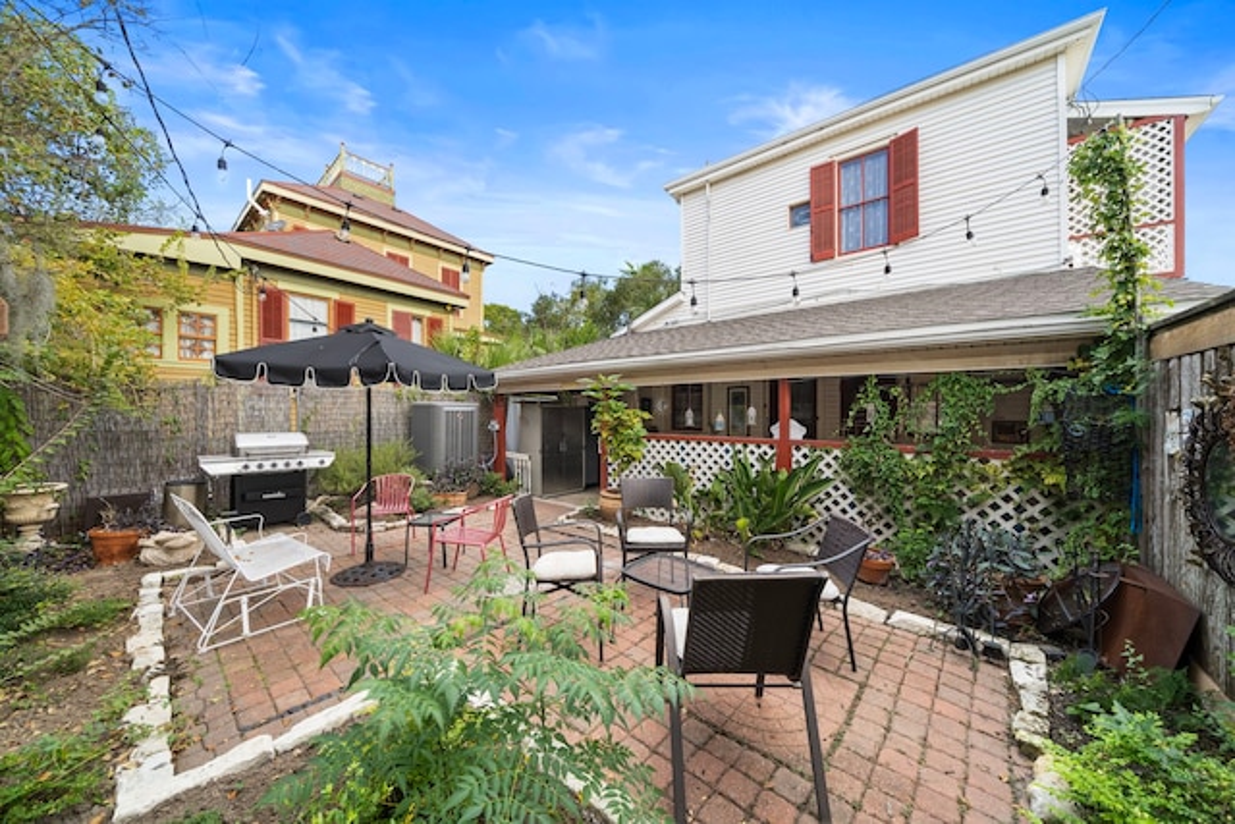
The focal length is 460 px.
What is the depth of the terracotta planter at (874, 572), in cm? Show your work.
Edge pixels: (859, 570), (892, 570)
Real span ≈ 31.7 cm
Apparent span = 892 - 859 = 33 px
Distance = focal length * real span / apparent span = 460 * 31.7 / 33 = 441.9 cm
